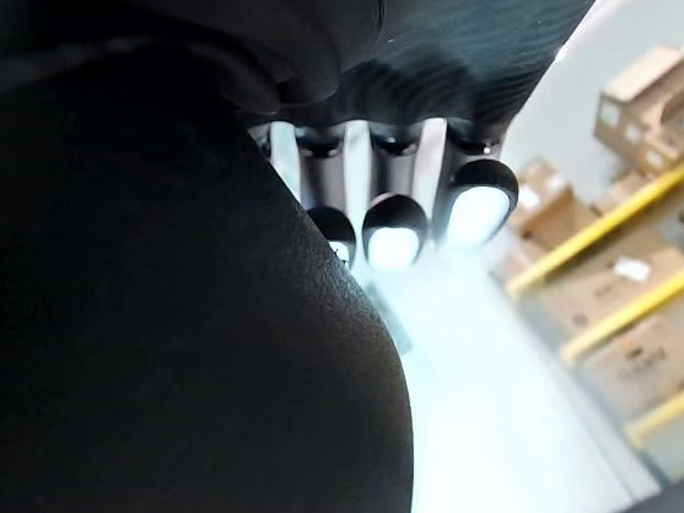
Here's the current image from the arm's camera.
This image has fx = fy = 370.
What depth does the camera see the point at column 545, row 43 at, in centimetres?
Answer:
Looks like 7.1 centimetres.
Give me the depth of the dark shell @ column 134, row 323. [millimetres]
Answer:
Roughly 41 millimetres.
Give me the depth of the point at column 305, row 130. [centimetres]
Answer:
About 9.8 centimetres from the camera.
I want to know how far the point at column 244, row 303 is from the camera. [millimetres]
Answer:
About 49 millimetres from the camera.
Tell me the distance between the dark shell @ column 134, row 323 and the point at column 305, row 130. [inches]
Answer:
It comes to 2.8 inches.
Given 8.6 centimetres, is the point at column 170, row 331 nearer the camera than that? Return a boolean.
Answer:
true
